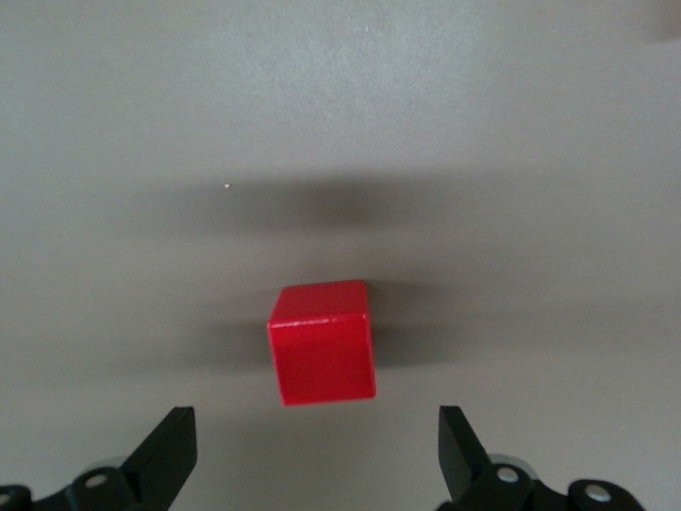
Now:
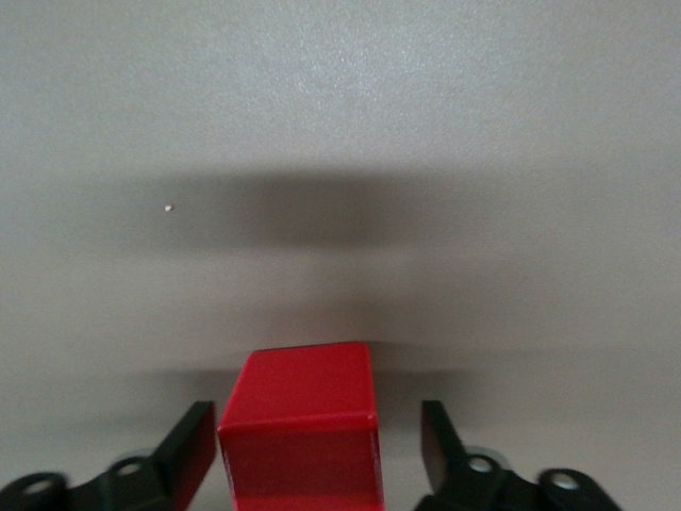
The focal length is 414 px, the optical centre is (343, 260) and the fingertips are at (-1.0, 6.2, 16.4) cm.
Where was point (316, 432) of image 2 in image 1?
[330, 327]
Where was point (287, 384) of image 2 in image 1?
[310, 303]
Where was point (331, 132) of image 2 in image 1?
[338, 133]
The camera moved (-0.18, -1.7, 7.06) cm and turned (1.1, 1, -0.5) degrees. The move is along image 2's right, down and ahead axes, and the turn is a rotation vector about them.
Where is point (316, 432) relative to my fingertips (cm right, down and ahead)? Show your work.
In image 1: (330, 327)
Lens distortion: small
Without the rotation = (330, 327) rotated by (-1.1, -1, 0.5) degrees = (322, 335)
Disparity in y = 335 - 432 = -97 px
Pixels from centre = 335 - 260 = 75 px
Depth = (focal length × move down - pixels from centre × move ahead) / disparity = (414 × (-1.7) - 75 × 7.06) / (-97) = (-703.8 - 529.5) / (-97) = -1233.3 / (-97) = 12.7 cm
Right of the camera = (x - centre x) × depth / focal length = (316 - 343) × 12.7 / 414 = -0.8 cm
Down from the camera = (y - centre y) × depth / focal length = (432 - 260) × 12.7 / 414 = 5.3 cm
From the fingertips = (right, down, depth) - fingertips = (-0.8, 5.3, 12.7) - (-1.0, 6.2, 16.4) = (0.2, -0.9, -3.7) cm
Between the fingers? maybe
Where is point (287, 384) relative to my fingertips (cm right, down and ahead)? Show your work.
In image 1: (310, 303)
Lens distortion: small
Without the rotation = (310, 303) rotated by (-1.1, -1, 0.5) degrees = (302, 311)
Disparity in y = 311 - 384 = -73 px
Pixels from centre = 311 - 260 = 51 px
Depth = (focal length × move down - pixels from centre × move ahead) / disparity = (414 × (-1.7) - 51 × 7.06) / (-73) = (-703.8 - 360.06) / (-73) = -1063.86 / (-73) = 14.6 cm
Right of the camera = (x - centre x) × depth / focal length = (287 - 343) × 14.6 / 414 = -2.0 cm
Down from the camera = (y - centre y) × depth / focal length = (384 - 260) × 14.6 / 414 = 4.4 cm
From the fingertips = (right, down, depth) - fingertips = (-2.0, 4.4, 14.6) - (-1.0, 6.2, 16.4) = (-1.0, -1.8, -1.8) cm
Between the fingers? no
